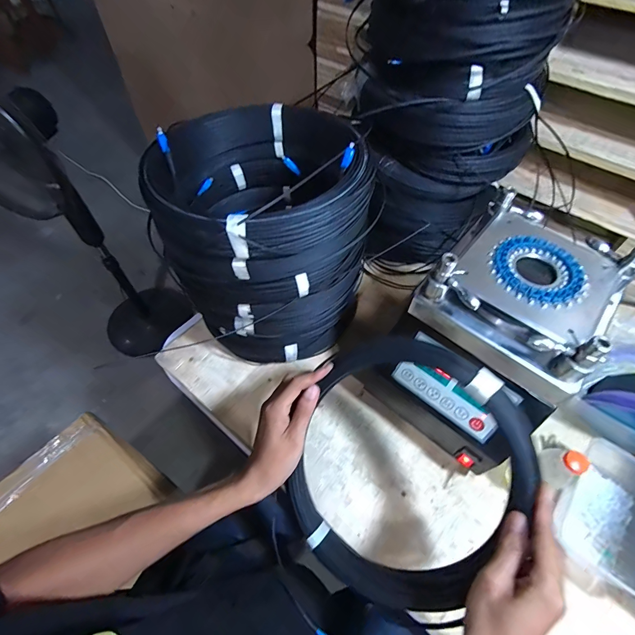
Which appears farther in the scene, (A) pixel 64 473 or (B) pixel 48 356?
(B) pixel 48 356

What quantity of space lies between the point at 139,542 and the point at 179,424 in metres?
1.169

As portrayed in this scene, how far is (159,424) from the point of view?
140.8 centimetres

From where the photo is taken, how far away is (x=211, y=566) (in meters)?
0.430

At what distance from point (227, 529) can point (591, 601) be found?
0.513 metres

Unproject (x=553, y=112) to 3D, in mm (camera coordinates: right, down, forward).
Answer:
(534, -463, 789)

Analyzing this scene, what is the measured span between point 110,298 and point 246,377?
153.3 cm

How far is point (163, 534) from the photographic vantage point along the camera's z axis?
36.9 cm

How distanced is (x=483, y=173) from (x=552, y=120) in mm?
322

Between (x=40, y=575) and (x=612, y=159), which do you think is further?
(x=612, y=159)

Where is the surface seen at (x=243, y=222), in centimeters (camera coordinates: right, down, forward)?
(-8.0, -10.3, 37.8)

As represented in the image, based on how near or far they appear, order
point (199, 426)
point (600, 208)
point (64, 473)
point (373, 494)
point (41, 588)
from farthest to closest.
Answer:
point (199, 426) > point (600, 208) > point (64, 473) > point (373, 494) > point (41, 588)

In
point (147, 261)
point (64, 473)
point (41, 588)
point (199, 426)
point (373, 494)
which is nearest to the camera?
point (41, 588)

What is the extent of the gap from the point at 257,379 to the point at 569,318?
1.592ft

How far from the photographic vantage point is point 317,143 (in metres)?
0.637

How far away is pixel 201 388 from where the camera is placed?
0.632 m

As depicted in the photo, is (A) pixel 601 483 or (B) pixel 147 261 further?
(B) pixel 147 261

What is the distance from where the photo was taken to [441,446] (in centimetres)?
58.5

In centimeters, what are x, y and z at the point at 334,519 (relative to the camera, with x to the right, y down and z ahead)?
(2.5, 30.3, 52.3)

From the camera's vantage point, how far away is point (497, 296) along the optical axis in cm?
42.6

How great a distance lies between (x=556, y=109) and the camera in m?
0.784

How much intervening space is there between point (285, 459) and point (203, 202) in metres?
0.469

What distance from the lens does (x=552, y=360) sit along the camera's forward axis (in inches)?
16.18
